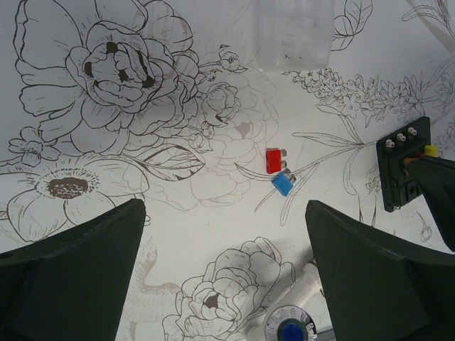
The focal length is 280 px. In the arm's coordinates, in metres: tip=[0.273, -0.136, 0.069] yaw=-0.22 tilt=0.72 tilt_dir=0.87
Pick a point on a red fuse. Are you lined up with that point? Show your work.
Red fuse: at (274, 155)
Going straight down, the gripper lands at: (186, 174)
Error right in the image ≈ 0.073 m
Error up in the image ≈ 0.009 m
Image right, in the arm's axes = (cos(yaw), sin(yaw)) = (cos(-0.22), sin(-0.22)) = (0.976, -0.218)
Image up, in the arm's axes = (-sin(yaw), cos(yaw)) = (0.218, 0.976)
Move = error right * image right + error up * image up = 0.073 * (0.976, -0.218) + 0.009 * (0.218, 0.976) = (0.073, -0.007) m
Target = tip + move = (0.273, -0.136) + (0.073, -0.007) = (0.346, -0.143) m
Distance to move = sqrt(0.073^2 + (-0.007)^2) = 0.073 m
Lined up (within 0.02 m)? 0.073 >= 0.02, so no
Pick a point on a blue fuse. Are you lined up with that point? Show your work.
Blue fuse: at (283, 181)
Going straight down, the gripper lands at: (186, 174)
Error right in the image ≈ 0.083 m
Error up in the image ≈ -0.014 m
Image right, in the arm's axes = (cos(yaw), sin(yaw)) = (cos(-0.22), sin(-0.22)) = (0.976, -0.218)
Image up, in the arm's axes = (-sin(yaw), cos(yaw)) = (0.218, 0.976)
Move = error right * image right + error up * image up = 0.083 * (0.976, -0.218) + (-0.014) * (0.218, 0.976) = (0.078, -0.032) m
Target = tip + move = (0.273, -0.136) + (0.078, -0.032) = (0.351, -0.168) m
Distance to move = sqrt(0.078^2 + (-0.032)^2) = 0.084 m
Lined up (within 0.02 m)? 0.084 >= 0.02, so no
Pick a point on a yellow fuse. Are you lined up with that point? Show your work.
Yellow fuse: at (430, 149)
Going straight down, the gripper lands at: (186, 174)
Error right in the image ≈ 0.233 m
Error up in the image ≈ 0.007 m
Image right, in the arm's axes = (cos(yaw), sin(yaw)) = (cos(-0.22), sin(-0.22)) = (0.976, -0.218)
Image up, in the arm's axes = (-sin(yaw), cos(yaw)) = (0.218, 0.976)
Move = error right * image right + error up * image up = 0.233 * (0.976, -0.218) + 0.007 * (0.218, 0.976) = (0.229, -0.044) m
Target = tip + move = (0.273, -0.136) + (0.229, -0.044) = (0.502, -0.180) m
Distance to move = sqrt(0.229^2 + (-0.044)^2) = 0.233 m
Lined up (within 0.02 m)? 0.233 >= 0.02, so no
